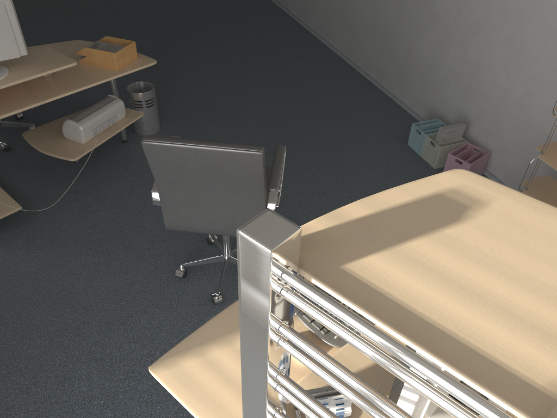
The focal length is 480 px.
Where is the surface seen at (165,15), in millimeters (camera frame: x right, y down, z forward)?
(-1433, -2456, 6126)

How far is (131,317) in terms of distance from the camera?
8.25 ft

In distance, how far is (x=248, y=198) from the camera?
2.11m

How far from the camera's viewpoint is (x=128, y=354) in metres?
2.35

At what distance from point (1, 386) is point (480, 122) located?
3.41m

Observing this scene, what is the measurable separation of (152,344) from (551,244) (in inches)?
78.1

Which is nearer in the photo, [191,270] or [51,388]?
[51,388]

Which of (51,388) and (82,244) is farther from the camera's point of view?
(82,244)

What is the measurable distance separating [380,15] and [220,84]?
162 centimetres

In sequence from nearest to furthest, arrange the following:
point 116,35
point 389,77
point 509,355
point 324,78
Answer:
1. point 509,355
2. point 389,77
3. point 324,78
4. point 116,35

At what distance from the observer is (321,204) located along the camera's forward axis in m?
3.29

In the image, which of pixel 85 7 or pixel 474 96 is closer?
pixel 474 96

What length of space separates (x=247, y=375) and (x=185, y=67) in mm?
4417

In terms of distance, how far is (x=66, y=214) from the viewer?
10.3 ft

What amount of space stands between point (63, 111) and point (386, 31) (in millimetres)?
2966

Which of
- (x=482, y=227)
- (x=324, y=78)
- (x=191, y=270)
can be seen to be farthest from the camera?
(x=324, y=78)

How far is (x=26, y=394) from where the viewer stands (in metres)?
2.17

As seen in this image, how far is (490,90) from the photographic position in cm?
342

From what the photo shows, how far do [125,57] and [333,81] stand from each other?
2269mm

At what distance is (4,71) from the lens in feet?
8.73

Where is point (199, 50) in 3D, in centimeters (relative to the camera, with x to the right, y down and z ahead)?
(-87, -173, 527)

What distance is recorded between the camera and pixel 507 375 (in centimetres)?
66

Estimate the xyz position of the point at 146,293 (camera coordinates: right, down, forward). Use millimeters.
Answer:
(-722, 460, 2642)
